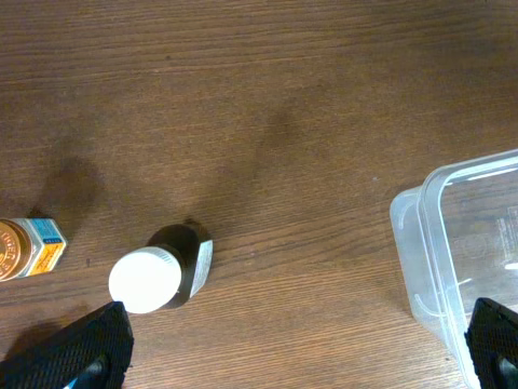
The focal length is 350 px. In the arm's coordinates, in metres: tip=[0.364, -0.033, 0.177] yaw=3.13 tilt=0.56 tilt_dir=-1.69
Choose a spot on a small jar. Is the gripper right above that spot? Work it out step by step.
Small jar: pixel (11, 249)
Going straight down, the gripper lands at: (285, 260)
Offset right in the picture ≈ -0.172 m
Offset up in the picture ≈ 0.011 m
Picture right, in the arm's axes = (cos(yaw), sin(yaw)) = (cos(3.13), sin(3.13)) = (-1.000, 0.012)
Picture up, in the arm's axes = (-sin(yaw), cos(yaw)) = (-0.012, -1.000)
Move = offset right * picture right + offset up * picture up = -0.172 * (-1.000, 0.012) + 0.011 * (-0.012, -1.000) = (0.172, -0.013) m
Target = tip + move = (0.364, -0.033) + (0.172, -0.013) = (0.536, -0.046) m
Distance to move = sqrt(0.172^2 + (-0.013)^2) = 0.172 m
Lined up (within 0.02 m)? 0.172 >= 0.02, so no
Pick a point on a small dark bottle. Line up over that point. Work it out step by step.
Small dark bottle: pixel (159, 275)
Going straight down, the gripper lands at: (285, 260)
Offset right in the picture ≈ -0.062 m
Offset up in the picture ≈ 0.002 m
Picture right, in the arm's axes = (cos(yaw), sin(yaw)) = (cos(3.13), sin(3.13)) = (-1.000, 0.012)
Picture up, in the arm's axes = (-sin(yaw), cos(yaw)) = (-0.012, -1.000)
Move = offset right * picture right + offset up * picture up = -0.062 * (-1.000, 0.012) + 0.002 * (-0.012, -1.000) = (0.062, -0.003) m
Target = tip + move = (0.364, -0.033) + (0.062, -0.003) = (0.426, -0.036) m
Distance to move = sqrt(0.062^2 + (-0.003)^2) = 0.062 m
Lined up to begin with (within 0.02 m)? 0.062 >= 0.02, so no
